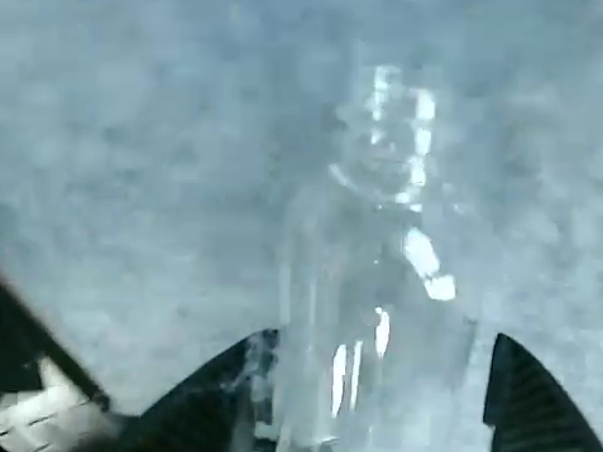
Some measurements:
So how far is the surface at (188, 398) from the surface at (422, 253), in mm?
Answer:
58 mm.
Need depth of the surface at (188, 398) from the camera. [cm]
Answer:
10.1 cm.
